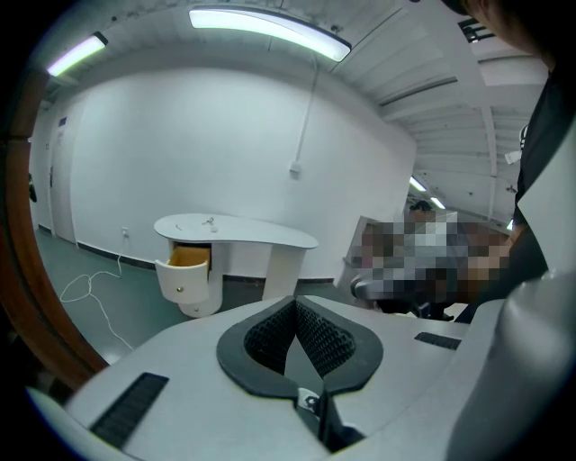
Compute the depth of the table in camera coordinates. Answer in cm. About 93.4 cm.
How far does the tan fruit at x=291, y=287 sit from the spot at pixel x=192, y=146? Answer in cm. Not in view.
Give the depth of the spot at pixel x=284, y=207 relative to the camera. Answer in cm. About 135.5 cm.
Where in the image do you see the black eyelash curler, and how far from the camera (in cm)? No black eyelash curler in view.
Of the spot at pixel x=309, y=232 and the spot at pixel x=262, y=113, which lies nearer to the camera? The spot at pixel x=262, y=113.
